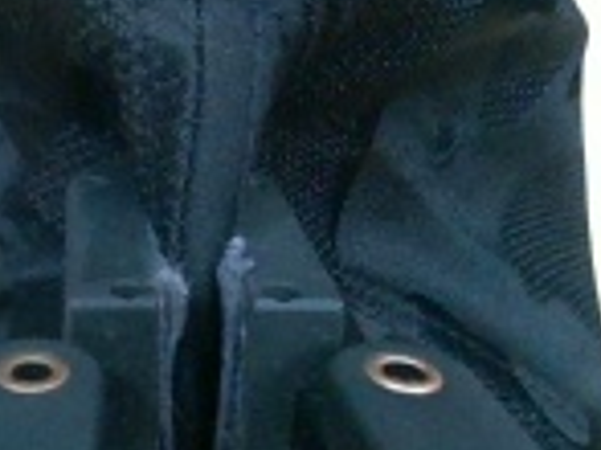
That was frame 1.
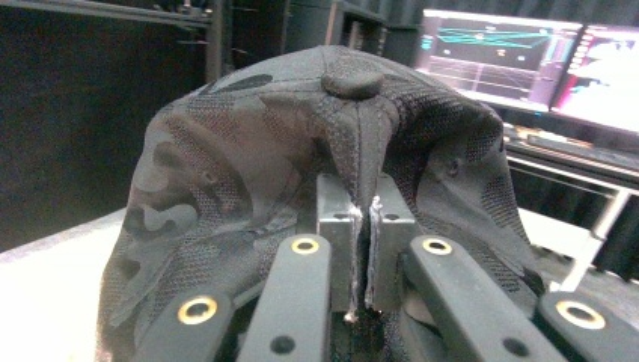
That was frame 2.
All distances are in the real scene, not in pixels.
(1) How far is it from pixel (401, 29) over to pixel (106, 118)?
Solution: roughly 146.2 centimetres
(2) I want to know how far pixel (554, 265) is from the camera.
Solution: Pixel (554, 265) sits about 181.1 centimetres away.
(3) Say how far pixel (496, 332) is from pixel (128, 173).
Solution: About 169.6 centimetres apart.
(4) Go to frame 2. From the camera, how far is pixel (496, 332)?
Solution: Estimated at 5.1 centimetres.
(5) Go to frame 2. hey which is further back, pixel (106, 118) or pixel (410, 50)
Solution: Pixel (410, 50) is the farther one.
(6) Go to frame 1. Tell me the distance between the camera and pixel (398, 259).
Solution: About 11.8 centimetres from the camera.
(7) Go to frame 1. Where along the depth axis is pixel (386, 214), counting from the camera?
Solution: It's about 11.9 centimetres away.
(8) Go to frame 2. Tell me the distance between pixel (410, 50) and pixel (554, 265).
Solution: The distance is about 143.4 centimetres.
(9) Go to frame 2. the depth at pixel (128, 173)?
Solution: That's 148.9 centimetres.
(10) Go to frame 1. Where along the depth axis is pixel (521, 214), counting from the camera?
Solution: That's 13.3 centimetres.
